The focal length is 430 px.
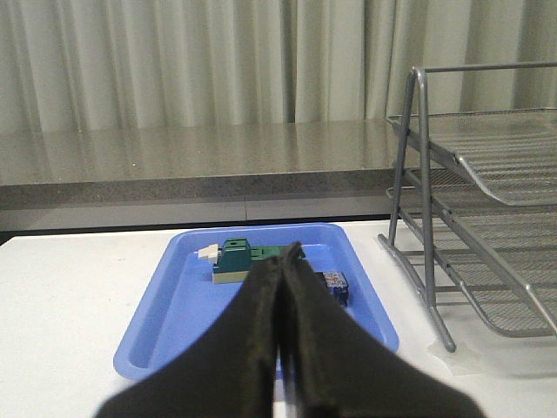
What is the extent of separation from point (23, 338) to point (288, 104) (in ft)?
3.238

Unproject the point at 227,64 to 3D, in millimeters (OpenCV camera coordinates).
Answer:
(-151, -366, 1255)

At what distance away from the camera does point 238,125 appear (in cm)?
127.8

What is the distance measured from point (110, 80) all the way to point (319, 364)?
136.2 centimetres

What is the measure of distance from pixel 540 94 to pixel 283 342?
146.9cm

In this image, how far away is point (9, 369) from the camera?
42.6 centimetres

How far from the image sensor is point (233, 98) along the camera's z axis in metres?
1.276

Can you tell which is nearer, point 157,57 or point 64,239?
point 64,239

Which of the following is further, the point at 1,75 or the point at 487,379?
the point at 1,75

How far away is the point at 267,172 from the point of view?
2.449ft

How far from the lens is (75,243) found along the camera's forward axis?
72.3 cm

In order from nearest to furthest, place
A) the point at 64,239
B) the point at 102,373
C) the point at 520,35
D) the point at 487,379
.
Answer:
the point at 487,379 → the point at 102,373 → the point at 64,239 → the point at 520,35

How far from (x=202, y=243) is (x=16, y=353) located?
27.5 cm

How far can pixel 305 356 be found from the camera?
0.237 ft

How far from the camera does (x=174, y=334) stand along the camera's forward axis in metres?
0.459

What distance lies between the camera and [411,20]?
1225 millimetres

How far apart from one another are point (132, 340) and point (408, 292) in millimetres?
323

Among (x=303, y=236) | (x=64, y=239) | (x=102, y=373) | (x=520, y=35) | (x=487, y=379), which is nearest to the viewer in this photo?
(x=487, y=379)

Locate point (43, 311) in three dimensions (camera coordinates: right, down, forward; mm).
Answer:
(-287, 148, 526)

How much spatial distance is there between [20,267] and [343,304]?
484 millimetres

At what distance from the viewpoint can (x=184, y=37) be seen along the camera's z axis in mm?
1211

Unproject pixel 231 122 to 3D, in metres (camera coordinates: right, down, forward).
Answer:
(-0.144, -0.206, 1.305)

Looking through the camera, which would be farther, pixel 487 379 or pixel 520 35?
pixel 520 35
